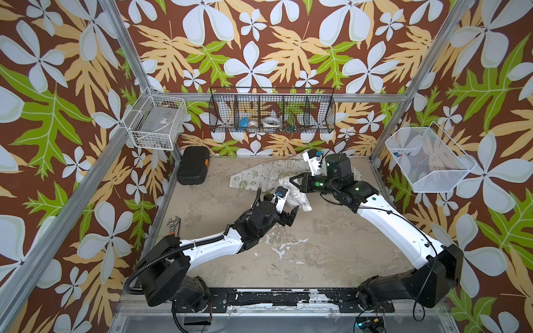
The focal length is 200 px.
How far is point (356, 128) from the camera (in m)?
1.115
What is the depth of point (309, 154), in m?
0.691
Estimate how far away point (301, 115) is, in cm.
101.1
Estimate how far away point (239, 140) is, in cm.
119.1
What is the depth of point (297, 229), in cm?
94.6
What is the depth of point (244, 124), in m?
0.941
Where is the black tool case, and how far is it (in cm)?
(194, 163), 112.4 cm
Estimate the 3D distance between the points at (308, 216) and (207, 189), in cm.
53.9
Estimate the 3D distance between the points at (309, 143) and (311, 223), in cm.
48.2
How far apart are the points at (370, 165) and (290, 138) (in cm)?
50.1
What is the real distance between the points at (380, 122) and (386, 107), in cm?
9.3
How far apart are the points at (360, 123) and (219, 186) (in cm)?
83.8
